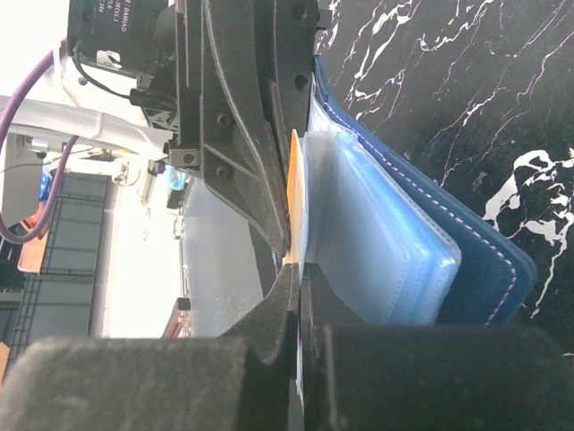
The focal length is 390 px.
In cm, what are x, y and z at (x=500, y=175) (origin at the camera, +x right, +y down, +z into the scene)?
(12.8, -2.4, 22.5)

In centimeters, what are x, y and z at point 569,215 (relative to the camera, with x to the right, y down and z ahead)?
(14.2, 0.0, 18.7)

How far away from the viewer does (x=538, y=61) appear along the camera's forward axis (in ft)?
0.70

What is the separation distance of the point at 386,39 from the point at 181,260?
831mm

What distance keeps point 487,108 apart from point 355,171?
163 millimetres

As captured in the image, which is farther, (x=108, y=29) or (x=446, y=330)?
(x=108, y=29)

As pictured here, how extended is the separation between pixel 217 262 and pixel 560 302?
618 mm

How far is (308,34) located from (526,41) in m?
0.14

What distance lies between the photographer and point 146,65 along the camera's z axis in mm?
252

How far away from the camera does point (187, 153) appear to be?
218 mm

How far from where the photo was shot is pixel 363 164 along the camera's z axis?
0.13 meters

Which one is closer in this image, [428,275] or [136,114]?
[428,275]

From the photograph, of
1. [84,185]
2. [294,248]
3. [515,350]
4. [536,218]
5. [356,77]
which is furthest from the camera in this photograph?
[84,185]

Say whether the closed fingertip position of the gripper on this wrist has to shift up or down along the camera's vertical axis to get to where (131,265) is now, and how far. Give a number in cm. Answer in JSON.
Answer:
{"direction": "down", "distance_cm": 29.4}

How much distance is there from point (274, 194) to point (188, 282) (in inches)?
32.38

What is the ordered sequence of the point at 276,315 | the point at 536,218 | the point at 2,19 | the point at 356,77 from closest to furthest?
1. the point at 276,315
2. the point at 536,218
3. the point at 2,19
4. the point at 356,77

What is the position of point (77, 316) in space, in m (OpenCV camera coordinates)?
(-1.165, 0.563, 2.211)

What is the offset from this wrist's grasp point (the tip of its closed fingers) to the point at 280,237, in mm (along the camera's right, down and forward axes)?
(-3, -10, 17)

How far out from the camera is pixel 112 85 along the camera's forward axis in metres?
0.30

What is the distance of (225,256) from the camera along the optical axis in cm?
69.9

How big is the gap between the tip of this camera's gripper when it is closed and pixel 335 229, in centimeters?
2.5

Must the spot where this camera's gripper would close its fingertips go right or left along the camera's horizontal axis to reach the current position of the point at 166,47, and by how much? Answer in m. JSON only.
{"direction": "left", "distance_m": 0.075}

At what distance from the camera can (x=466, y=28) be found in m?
0.26

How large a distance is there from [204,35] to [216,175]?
0.07 metres

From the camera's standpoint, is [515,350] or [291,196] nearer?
[515,350]

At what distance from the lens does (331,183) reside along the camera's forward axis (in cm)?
14.3

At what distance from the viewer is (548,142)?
0.20m
